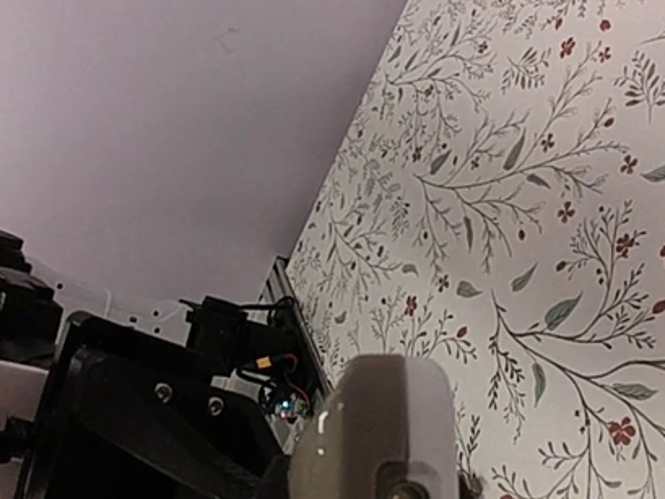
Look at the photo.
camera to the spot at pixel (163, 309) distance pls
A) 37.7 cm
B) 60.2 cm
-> B)
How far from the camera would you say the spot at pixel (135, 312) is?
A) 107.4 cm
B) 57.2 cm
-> B)
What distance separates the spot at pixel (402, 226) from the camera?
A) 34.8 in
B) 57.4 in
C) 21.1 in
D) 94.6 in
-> C)
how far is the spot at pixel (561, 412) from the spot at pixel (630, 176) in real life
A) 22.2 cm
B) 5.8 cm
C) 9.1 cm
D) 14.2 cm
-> D)
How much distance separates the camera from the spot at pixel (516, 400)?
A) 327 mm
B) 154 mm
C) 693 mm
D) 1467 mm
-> A)
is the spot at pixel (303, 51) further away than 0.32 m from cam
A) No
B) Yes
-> B)
